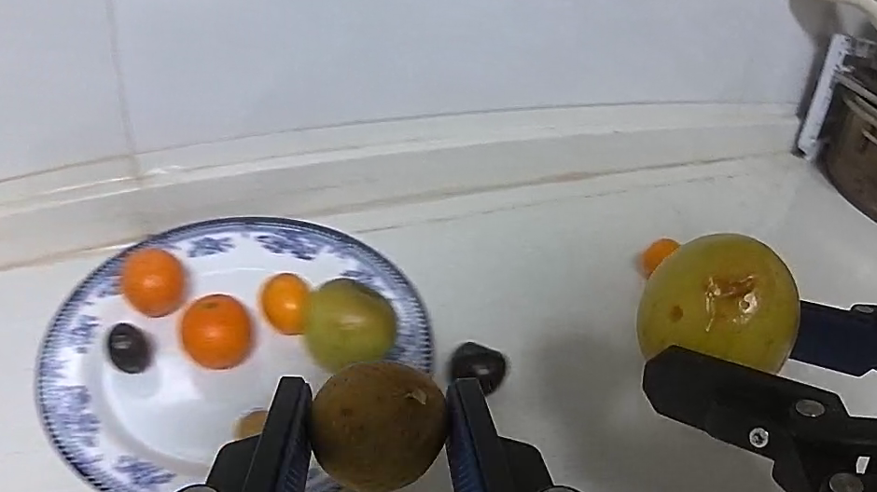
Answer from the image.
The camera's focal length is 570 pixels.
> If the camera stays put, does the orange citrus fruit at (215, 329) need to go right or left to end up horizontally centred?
right
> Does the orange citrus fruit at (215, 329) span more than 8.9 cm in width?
no
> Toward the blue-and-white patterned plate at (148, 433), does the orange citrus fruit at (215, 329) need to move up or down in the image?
down
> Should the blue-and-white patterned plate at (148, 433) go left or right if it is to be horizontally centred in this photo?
right
